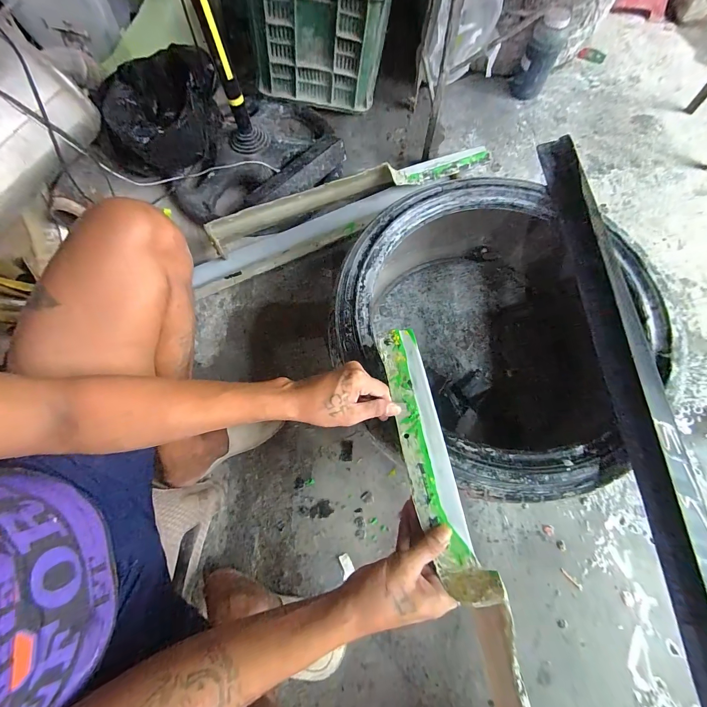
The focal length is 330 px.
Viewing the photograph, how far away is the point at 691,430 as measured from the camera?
0.72 m

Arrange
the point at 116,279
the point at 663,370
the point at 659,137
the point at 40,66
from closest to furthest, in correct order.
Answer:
the point at 116,279 → the point at 663,370 → the point at 40,66 → the point at 659,137

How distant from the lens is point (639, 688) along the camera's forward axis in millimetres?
573

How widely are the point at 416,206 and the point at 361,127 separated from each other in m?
0.56

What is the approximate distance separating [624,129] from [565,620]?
1286 millimetres

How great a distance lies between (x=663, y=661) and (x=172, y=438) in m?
0.91

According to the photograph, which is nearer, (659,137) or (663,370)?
(663,370)

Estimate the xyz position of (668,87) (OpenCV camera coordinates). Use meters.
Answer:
(0.976, -0.825, 1.014)

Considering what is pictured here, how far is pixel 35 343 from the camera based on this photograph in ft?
1.19

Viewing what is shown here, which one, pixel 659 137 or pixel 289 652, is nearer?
pixel 289 652

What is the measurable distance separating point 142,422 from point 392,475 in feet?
1.59

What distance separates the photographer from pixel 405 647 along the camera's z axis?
590 millimetres

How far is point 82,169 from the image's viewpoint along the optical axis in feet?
2.73

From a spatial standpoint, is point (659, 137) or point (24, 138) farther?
point (659, 137)

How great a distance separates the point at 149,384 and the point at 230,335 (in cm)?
44.7

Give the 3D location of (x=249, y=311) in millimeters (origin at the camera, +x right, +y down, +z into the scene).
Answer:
(-259, -106, 813)

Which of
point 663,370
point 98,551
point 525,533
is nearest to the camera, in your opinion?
point 98,551

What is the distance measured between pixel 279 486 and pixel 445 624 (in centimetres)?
39.5

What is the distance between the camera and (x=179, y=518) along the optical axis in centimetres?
53.8

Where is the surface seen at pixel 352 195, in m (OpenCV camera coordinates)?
(-0.002, -0.412, 0.853)

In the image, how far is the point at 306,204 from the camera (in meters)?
0.79

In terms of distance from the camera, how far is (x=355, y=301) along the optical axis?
55.9 cm

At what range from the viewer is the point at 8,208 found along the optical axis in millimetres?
731
